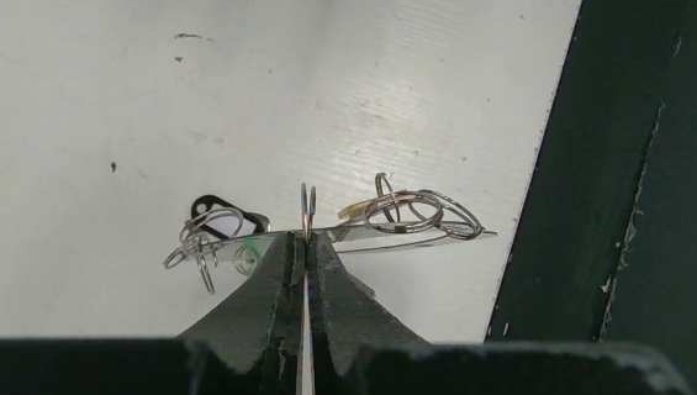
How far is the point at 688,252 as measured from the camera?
32.8 centimetres

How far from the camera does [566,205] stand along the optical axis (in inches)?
13.01

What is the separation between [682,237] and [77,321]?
368 mm

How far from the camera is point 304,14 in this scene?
340mm

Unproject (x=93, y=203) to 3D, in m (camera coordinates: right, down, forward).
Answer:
(-0.161, 0.003, 0.327)

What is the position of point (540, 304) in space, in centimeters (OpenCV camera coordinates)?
(11.3, 6.2, 32.4)

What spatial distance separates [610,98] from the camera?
337 mm

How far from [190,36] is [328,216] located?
14.7 centimetres

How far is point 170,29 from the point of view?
33.8 centimetres

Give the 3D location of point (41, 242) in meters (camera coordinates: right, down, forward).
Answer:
(-0.193, 0.028, 0.324)

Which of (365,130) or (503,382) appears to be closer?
(503,382)

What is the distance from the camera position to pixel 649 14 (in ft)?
1.124

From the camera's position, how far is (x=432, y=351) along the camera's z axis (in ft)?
0.114

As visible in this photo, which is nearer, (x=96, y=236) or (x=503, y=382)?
(x=503, y=382)

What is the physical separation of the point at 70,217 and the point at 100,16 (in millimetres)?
133

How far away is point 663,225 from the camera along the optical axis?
1.082 feet

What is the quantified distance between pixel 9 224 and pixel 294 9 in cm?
22.8

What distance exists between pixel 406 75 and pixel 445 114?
0.034 metres

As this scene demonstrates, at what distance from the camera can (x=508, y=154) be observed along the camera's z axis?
33.3 centimetres

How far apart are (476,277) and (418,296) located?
36 millimetres

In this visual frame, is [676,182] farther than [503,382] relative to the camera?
Yes
